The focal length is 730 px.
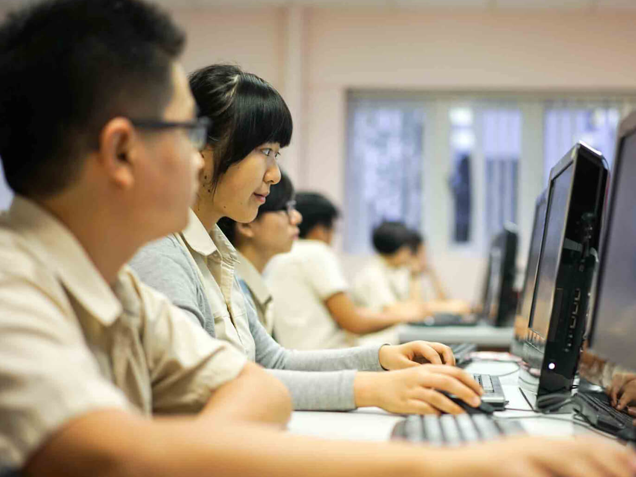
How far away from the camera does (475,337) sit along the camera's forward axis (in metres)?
3.11

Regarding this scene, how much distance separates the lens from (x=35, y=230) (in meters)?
0.79

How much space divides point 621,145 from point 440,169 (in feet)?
14.6

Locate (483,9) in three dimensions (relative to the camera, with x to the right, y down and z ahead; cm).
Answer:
(122, -169, 538)

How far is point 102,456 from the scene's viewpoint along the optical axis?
62cm

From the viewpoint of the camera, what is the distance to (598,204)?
1.22 m

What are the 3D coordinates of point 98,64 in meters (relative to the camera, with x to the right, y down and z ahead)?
(-0.24, -0.19, 0.79)

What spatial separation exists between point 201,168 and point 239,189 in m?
0.09

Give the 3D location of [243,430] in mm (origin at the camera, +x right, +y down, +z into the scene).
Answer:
(-69, 179, 677)

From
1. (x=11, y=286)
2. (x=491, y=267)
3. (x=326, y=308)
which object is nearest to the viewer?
(x=11, y=286)

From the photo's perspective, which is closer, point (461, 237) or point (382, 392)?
point (382, 392)

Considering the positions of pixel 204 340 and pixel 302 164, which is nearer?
pixel 204 340

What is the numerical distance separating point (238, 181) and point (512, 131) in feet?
14.1

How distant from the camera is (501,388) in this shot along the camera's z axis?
56.5 inches

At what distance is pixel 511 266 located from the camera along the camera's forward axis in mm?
2947

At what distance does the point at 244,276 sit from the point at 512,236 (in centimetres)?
138

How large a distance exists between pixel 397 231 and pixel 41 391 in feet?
14.2

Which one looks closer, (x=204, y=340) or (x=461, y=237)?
(x=204, y=340)

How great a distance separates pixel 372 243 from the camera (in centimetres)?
506

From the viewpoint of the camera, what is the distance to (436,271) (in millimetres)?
5563

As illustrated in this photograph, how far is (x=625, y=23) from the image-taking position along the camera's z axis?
5369 millimetres

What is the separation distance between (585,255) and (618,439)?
0.32m

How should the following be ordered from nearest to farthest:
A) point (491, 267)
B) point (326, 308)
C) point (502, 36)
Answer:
point (326, 308) < point (491, 267) < point (502, 36)
